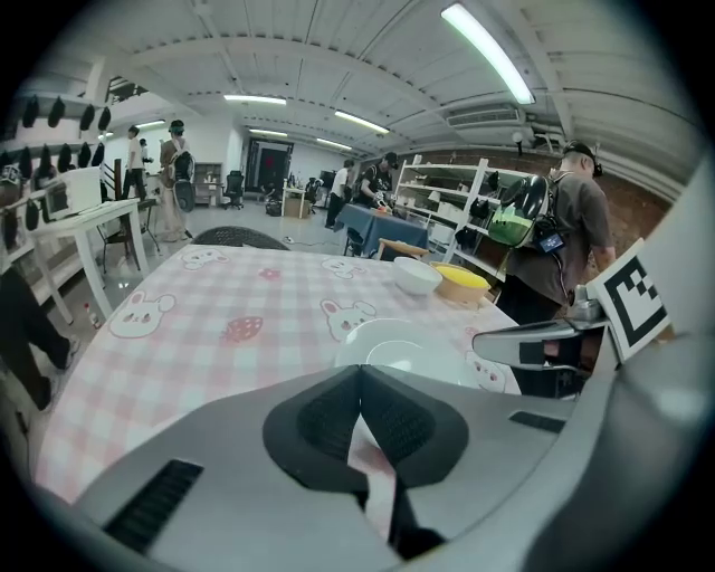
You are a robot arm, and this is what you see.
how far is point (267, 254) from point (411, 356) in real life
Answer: Point (411, 356) and point (267, 254) sit about 31.4 cm from each other.
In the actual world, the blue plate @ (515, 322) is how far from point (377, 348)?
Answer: I can't tell, because I don't see any blue plate.
